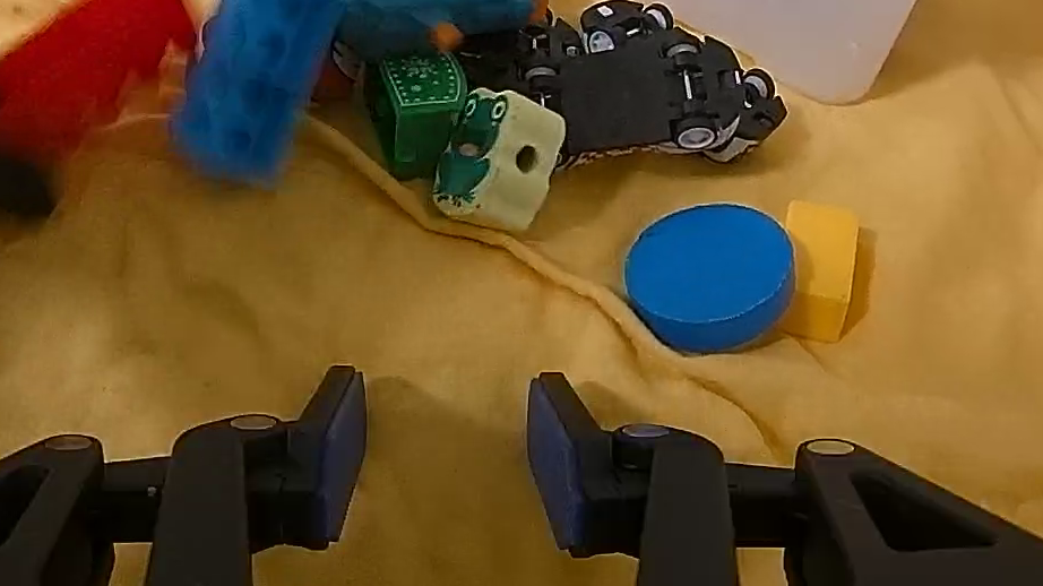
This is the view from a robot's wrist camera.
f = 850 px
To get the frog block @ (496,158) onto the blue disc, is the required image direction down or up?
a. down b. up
a
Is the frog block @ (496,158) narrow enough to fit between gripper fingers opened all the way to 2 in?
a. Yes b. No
a
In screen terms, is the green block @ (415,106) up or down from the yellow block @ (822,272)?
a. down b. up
b
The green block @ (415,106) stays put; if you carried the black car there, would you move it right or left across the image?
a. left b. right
a
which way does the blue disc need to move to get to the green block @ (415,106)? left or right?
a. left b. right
a
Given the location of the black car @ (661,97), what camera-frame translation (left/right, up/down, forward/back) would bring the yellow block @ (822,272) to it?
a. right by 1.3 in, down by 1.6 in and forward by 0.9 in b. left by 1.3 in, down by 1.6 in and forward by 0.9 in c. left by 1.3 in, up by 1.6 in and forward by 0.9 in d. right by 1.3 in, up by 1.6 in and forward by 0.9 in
c
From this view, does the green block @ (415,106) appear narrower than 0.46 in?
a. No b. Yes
a
